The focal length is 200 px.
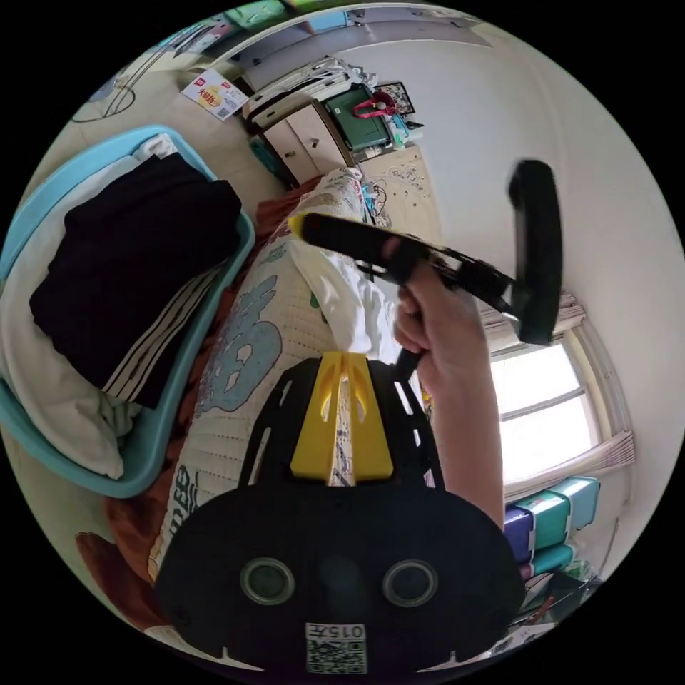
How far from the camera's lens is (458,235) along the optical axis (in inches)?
82.79

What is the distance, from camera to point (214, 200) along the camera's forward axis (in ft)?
0.945

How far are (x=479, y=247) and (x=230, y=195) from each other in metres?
2.941

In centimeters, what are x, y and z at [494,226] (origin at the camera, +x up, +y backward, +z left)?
(153.7, -179.6, -188.6)

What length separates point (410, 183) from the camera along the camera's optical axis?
175.1cm

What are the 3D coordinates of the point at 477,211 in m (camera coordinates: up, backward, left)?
(1.642, -1.734, -1.584)

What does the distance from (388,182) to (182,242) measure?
246.1cm

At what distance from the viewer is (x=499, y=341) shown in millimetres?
2512

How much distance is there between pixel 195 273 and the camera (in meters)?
0.307

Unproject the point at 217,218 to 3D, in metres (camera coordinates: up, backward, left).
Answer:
(0.263, -0.303, 0.255)

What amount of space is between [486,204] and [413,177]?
914 mm

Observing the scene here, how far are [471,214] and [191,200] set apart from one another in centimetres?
274.3

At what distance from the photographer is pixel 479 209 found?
1696 millimetres

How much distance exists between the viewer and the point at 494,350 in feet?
8.764

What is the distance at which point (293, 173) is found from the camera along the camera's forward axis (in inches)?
53.24

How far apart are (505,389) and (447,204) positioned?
2.717 meters

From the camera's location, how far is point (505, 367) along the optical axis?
8.622ft
